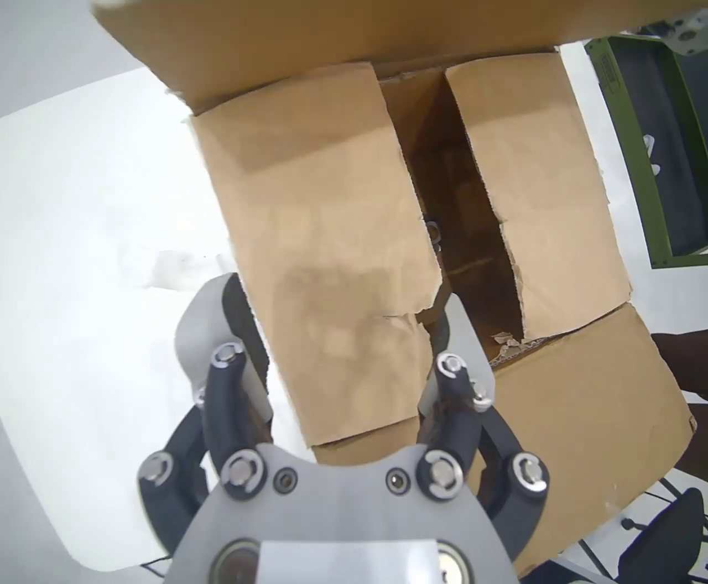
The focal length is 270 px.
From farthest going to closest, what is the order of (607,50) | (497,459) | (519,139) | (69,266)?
(607,50) → (69,266) → (519,139) → (497,459)

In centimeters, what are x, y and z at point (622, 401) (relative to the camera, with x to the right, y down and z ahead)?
(22.4, 8.7, 19.5)

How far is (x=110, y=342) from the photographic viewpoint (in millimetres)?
297

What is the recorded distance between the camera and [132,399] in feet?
0.99

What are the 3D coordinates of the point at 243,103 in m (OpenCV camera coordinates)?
(-0.065, -0.122, 0.164)

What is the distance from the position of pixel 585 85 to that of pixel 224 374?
2.213 ft

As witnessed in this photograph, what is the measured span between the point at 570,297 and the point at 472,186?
20.8 centimetres

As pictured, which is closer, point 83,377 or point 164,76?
point 164,76

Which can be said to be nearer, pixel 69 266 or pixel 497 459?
pixel 497 459

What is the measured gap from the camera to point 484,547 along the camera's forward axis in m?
0.05

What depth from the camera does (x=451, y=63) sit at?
0.19 meters

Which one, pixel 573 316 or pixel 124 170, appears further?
pixel 124 170

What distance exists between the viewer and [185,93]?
14.3 centimetres

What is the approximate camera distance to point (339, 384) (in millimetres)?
177

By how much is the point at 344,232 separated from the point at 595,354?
220 mm

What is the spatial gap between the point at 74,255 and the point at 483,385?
1.389 ft

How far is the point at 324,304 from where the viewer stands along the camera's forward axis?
0.17 meters

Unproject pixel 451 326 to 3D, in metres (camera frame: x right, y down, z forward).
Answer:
(0.044, 0.013, 0.109)

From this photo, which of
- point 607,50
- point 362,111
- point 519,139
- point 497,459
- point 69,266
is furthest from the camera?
point 607,50

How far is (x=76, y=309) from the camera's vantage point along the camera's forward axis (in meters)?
0.29

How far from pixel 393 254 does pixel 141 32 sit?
0.16 m

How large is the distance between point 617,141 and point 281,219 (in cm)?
61.4

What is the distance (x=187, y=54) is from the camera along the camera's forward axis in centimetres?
11.3
